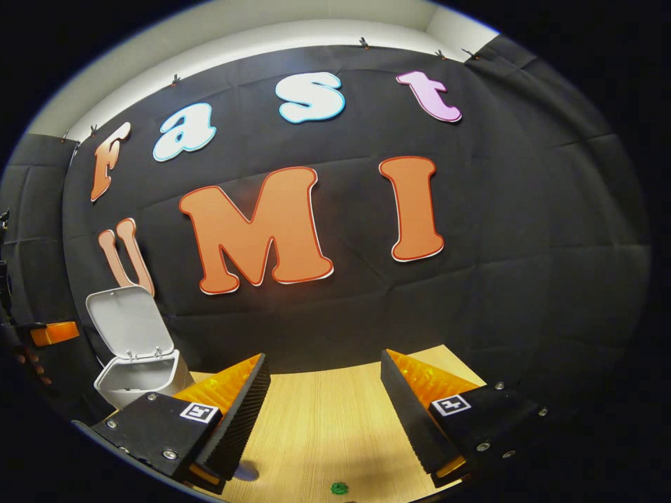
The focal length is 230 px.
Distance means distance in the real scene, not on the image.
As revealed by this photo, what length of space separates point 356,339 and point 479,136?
0.96 m

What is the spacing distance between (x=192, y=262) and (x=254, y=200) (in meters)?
0.27

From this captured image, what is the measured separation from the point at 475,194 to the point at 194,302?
100.7 centimetres

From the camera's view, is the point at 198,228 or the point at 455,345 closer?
the point at 198,228

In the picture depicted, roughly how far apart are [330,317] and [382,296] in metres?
0.17

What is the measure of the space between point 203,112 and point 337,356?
1016 mm

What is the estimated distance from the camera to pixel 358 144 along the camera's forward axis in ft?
1.94

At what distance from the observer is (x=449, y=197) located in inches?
25.35

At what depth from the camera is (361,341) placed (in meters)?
0.65

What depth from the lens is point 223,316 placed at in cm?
59.0

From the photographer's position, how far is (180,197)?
52.5cm

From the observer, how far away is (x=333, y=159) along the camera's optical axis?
580 millimetres

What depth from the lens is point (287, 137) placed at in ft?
1.83

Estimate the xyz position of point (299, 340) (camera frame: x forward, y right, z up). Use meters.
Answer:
(0.628, -0.105, -0.307)

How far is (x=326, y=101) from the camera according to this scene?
1.843 ft

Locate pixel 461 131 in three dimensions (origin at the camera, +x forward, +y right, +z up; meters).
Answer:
(0.631, 0.481, 0.505)

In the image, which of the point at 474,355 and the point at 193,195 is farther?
the point at 474,355

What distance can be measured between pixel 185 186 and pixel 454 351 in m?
1.13

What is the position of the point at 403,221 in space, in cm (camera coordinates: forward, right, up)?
(62.3, 19.7, 9.7)

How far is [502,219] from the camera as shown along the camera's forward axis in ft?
2.25
